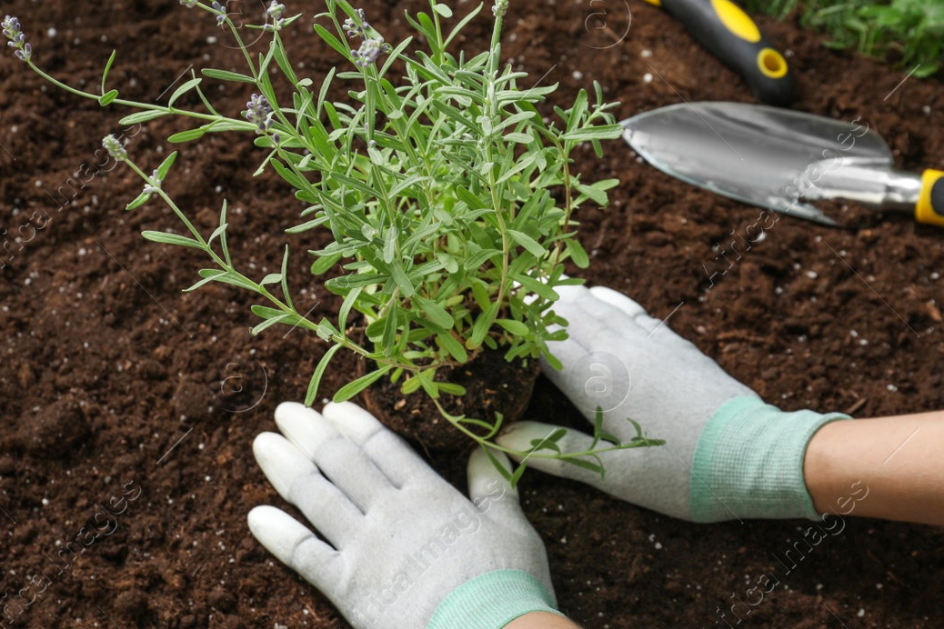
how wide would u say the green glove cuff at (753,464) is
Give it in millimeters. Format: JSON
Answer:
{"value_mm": 77}
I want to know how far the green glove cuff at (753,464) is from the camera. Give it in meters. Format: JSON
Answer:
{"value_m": 0.755}
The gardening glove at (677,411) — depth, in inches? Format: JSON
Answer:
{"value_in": 30.9}
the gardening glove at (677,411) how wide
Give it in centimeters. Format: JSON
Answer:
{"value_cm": 9.1}
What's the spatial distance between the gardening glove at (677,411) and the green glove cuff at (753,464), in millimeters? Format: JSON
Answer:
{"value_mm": 53}
